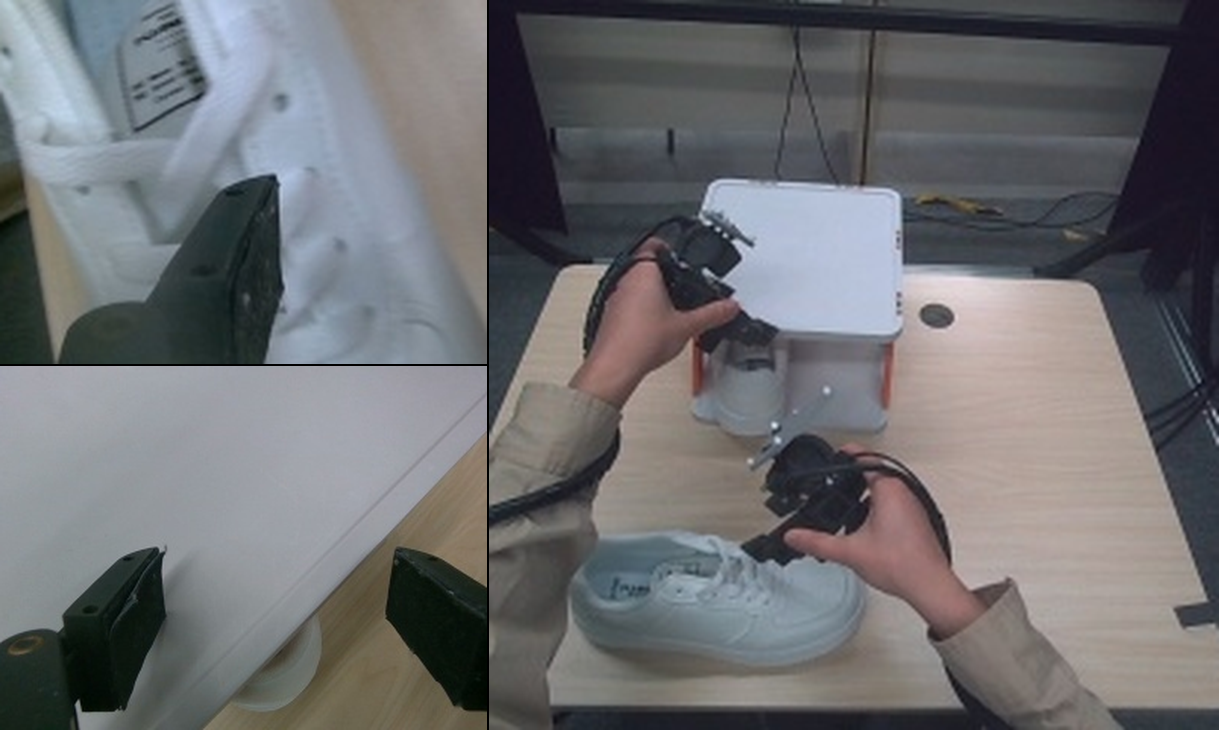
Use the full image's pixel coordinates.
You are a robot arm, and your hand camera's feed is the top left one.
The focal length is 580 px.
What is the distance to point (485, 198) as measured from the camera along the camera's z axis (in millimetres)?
181

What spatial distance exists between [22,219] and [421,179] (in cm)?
24.8

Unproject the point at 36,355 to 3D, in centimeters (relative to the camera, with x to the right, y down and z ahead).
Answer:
(-10.2, 8.7, 31.7)

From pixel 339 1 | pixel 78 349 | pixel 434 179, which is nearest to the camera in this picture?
pixel 78 349

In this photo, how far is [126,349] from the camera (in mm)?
67

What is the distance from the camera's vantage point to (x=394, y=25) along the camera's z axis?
0.692 feet

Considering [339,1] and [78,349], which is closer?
[78,349]

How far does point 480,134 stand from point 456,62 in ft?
0.096

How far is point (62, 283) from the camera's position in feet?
0.742

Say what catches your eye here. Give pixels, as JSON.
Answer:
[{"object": "sneaker", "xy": [240, 131]}]

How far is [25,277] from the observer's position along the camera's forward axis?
1.092ft

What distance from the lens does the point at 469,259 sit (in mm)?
177

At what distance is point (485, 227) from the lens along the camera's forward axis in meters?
0.178

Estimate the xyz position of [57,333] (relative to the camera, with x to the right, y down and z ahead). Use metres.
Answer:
(-0.064, 0.054, 0.221)

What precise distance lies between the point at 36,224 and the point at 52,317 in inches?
1.44

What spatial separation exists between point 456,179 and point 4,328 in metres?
0.248

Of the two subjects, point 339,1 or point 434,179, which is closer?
point 434,179

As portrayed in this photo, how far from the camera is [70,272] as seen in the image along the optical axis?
0.226m
